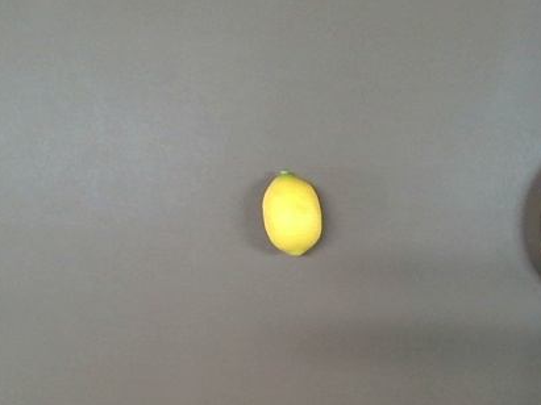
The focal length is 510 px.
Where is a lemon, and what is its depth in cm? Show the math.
Position in the image: (291, 201)
Edges: (287, 171), (296, 255)
Span in pixels = sqrt((296 - 287)**2 + (255 - 171)**2) = 84 px
Physical span ~ 9.2 cm
Depth = focal length * physical span / span in pixels = 510 * 9.2 / 84 = 55.9 cm
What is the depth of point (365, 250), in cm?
59.4
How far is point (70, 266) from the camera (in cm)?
60.4
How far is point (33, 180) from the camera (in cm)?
59.0
